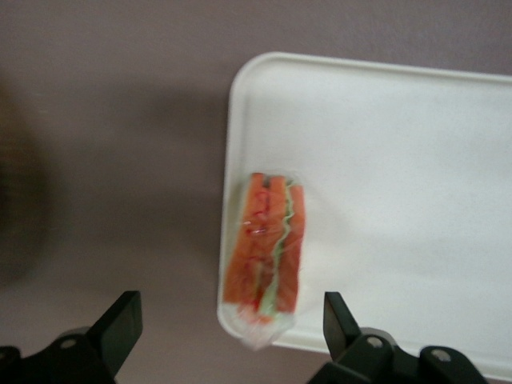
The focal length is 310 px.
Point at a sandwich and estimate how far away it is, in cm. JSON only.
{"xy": [267, 252], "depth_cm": 20.3}
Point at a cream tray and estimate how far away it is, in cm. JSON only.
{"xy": [399, 201], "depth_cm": 25.8}
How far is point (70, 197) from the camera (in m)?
0.291
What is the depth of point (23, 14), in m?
0.237
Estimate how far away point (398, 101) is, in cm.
23.0
